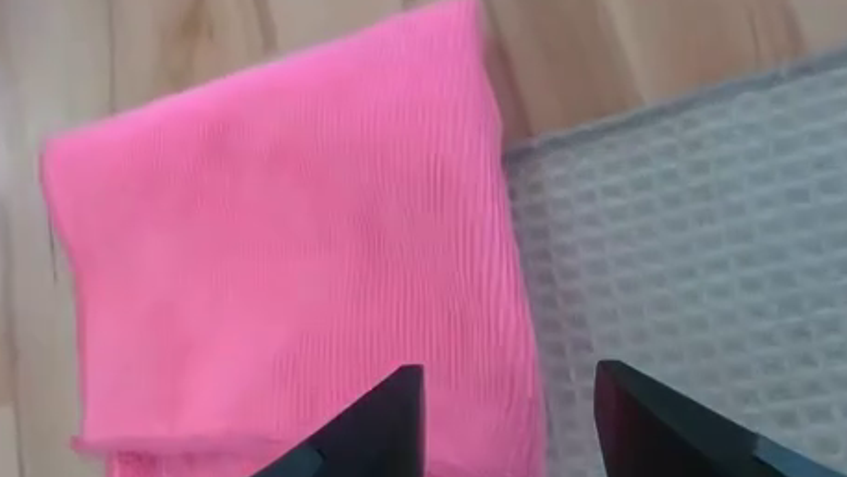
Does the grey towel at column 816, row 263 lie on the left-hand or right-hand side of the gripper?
Right
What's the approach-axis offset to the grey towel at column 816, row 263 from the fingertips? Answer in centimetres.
4.6 cm
